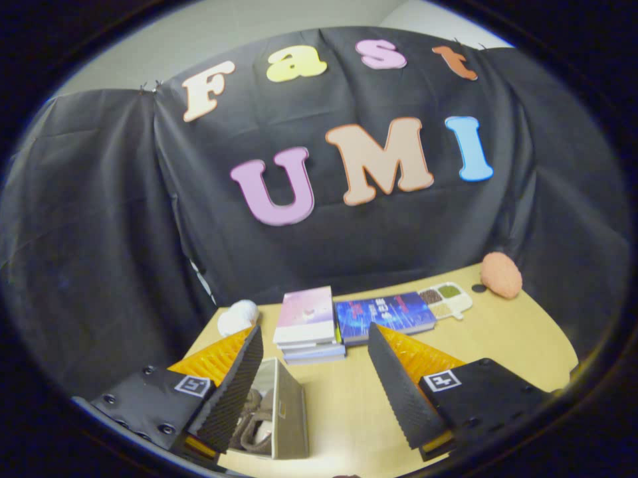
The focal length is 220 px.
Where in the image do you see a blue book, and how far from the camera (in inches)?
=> (x=384, y=315), 21 inches
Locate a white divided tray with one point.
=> (x=447, y=299)
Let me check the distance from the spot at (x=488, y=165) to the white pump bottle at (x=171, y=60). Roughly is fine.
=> white pump bottle not found
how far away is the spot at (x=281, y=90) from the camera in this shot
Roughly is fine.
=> 25 inches
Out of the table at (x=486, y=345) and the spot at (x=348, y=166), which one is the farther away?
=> the spot at (x=348, y=166)
